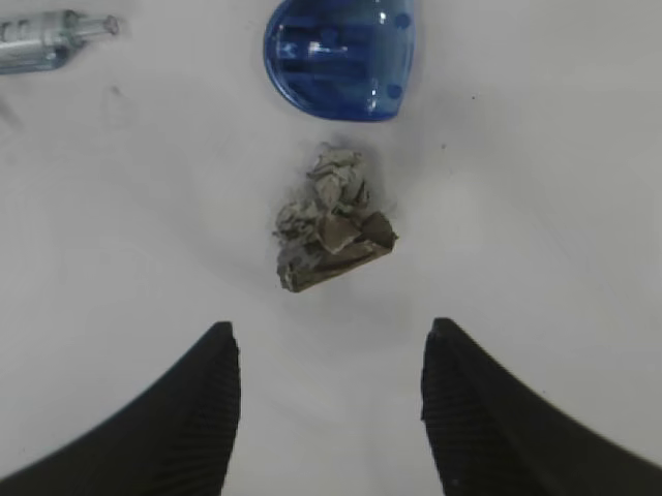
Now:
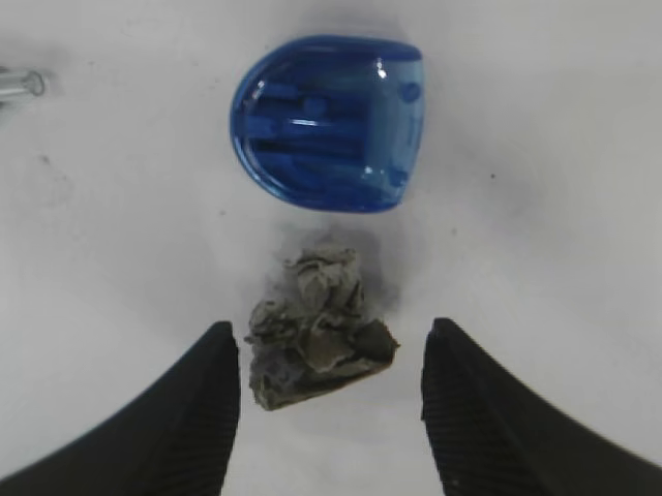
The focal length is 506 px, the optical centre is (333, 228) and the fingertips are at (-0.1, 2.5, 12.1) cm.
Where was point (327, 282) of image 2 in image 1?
[339, 181]
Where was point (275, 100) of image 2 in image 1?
[298, 30]
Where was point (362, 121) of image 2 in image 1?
[365, 46]
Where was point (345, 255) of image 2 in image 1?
[353, 159]
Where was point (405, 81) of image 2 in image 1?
[398, 12]
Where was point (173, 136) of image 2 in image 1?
[216, 69]
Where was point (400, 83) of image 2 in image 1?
[394, 13]
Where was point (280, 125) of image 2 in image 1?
[302, 50]
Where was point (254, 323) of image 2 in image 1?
[281, 221]
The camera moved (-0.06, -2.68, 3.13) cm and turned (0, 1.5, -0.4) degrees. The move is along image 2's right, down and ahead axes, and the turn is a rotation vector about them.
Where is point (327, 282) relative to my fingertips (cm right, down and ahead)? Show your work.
In image 1: (339, 181)
Lens distortion: small
Corrected for the turn = (339, 181) rotated by (0, -1.5, 0.4) degrees = (326, 181)
Parallax in y = 181 - 282 = -101 px
Pixels from centre = 181 - 228 = -47 px
Depth = (focal length · move down - pixels from centre · move ahead) / parallax = (506 · (-2.68) - (-47) · 3.13) / (-101) = (-1356.08 - (-147.11)) / (-101) = -1208.97 / (-101) = 12.0 cm
Right of the camera = (x - centre x) · depth / focal length = (327 - 333) · 12.0 / 506 = -0.1 cm
Down from the camera = (y - centre y) · depth / focal length = (282 - 228) · 12.0 / 506 = 1.3 cm
Offset = (right, down, depth) - fingertips = (-0.1, 1.3, 12.0) - (-0.1, 2.5, 12.1) = (0.0, -1.2, -0.1) cm
Between the fingers? maybe
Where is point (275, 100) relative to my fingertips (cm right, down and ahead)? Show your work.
In image 1: (298, 30)
Lens distortion: small
Corrected for the turn = (298, 30) rotated by (0, -1.5, 0.4) degrees = (286, 29)
Parallax in y = 29 - 100 = -71 px
Pixels from centre = 29 - 228 = -199 px
Depth = (focal length · move down - pixels from centre · move ahead) / parallax = (506 · (-2.68) - (-199) · 3.13) / (-71) = (-1356.08 - (-622.87)) / (-71) = -733.21 / (-71) = 10.3 cm
Right of the camera = (x - centre x) · depth / focal length = (275 - 333) · 10.3 / 506 = -1.2 cm
Down from the camera = (y - centre y) · depth / focal length = (100 - 228) · 10.3 / 506 = -2.6 cm
Offset = (right, down, depth) - fingertips = (-1.2, -2.6, 10.3) - (-0.1, 2.5, 12.1) = (-1.1, -5.1, -1.8) cm
Between the fingers? no
